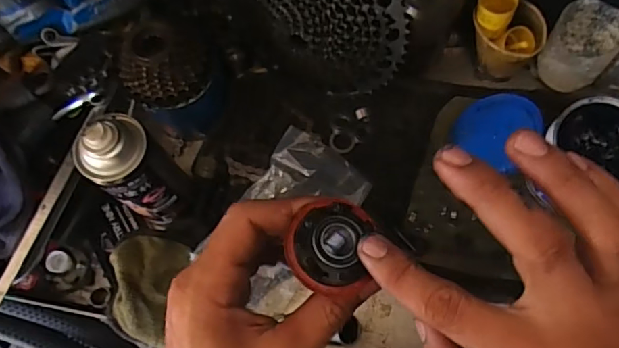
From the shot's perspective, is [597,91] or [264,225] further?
[597,91]

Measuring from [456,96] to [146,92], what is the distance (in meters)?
0.35

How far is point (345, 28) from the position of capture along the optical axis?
0.52 metres

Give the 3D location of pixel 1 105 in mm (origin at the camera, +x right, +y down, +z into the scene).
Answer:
(-291, -64, 509)

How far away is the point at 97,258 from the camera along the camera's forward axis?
1.896 feet

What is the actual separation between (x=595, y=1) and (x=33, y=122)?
0.59m

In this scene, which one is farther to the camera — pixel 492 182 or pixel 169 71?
pixel 169 71

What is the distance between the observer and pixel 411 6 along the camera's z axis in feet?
1.63

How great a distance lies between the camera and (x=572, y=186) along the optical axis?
0.621ft

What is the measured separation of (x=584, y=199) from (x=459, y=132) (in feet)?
1.37

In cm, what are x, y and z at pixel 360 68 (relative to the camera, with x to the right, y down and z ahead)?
(5.7, -11.5, 56.2)

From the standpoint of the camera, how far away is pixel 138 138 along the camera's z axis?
449mm

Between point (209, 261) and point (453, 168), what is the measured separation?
0.12 metres

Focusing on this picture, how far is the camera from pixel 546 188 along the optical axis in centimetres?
19.3

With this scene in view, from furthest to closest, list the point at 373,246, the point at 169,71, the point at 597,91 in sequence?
1. the point at 597,91
2. the point at 169,71
3. the point at 373,246

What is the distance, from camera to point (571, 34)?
22.70 inches

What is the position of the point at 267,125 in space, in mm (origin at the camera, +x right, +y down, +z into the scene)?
(-48, -57, 610)

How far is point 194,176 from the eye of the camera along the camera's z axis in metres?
0.58

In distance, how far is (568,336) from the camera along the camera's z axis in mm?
194

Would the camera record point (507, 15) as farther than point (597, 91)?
No

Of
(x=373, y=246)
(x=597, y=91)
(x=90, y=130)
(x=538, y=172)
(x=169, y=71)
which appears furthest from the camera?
(x=597, y=91)

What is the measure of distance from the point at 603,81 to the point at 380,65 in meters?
0.26

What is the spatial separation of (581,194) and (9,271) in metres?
0.49
